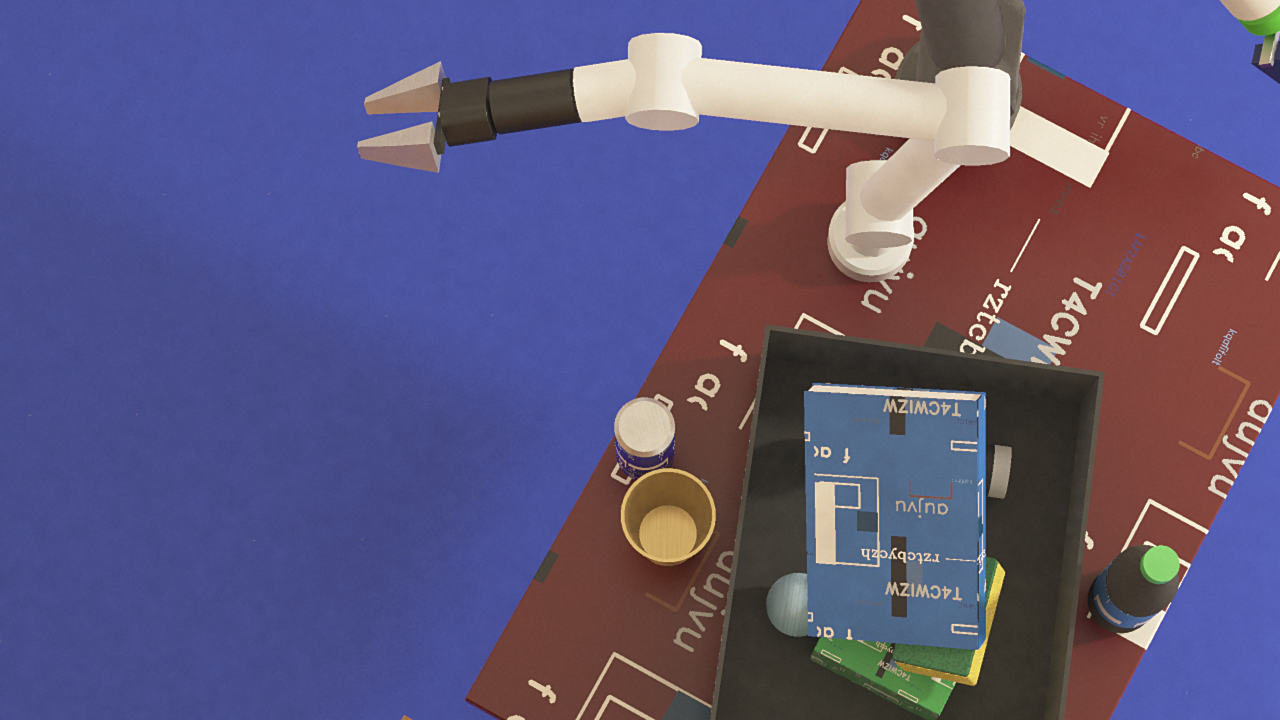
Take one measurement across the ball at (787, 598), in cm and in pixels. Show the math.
Actual span ~ 5.1 cm
Endpoints: (787, 575), (787, 633)
Span in pixels = 633 - 575 = 58 px
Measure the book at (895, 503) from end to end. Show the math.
Actual span ~ 22.4 cm
Endpoints: (895, 387), (895, 642)
Span in pixels = 642 - 387 = 255 px
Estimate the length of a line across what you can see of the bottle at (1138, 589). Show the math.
Actual span ~ 5.9 cm
Endpoints: (1111, 562), (1160, 611)
Span in pixels = sqrt((1160 - 1111)**2 + (611 - 562)**2) = 69 px
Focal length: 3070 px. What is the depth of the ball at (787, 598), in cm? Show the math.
Distance = focal length * actual span / span in pixels = 3070 * 5.1 / 58 = 269.9 cm
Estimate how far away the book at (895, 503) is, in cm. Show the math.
Distance = focal length * actual span / span in pixels = 3070 * 22.4 / 255 = 269.7 cm
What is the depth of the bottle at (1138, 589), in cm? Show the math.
Distance = focal length * actual span / span in pixels = 3070 * 5.9 / 69 = 262.5 cm
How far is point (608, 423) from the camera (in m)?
3.46
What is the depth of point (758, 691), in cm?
274.9
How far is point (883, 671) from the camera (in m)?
2.68
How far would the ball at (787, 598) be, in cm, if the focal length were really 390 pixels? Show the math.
Distance = focal length * actual span / span in pixels = 390 * 5.1 / 58 = 34.3 cm
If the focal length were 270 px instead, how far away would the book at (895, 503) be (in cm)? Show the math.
Distance = focal length * actual span / span in pixels = 270 * 22.4 / 255 = 23.7 cm
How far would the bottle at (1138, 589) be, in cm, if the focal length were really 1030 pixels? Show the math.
Distance = focal length * actual span / span in pixels = 1030 * 5.9 / 69 = 88.1 cm
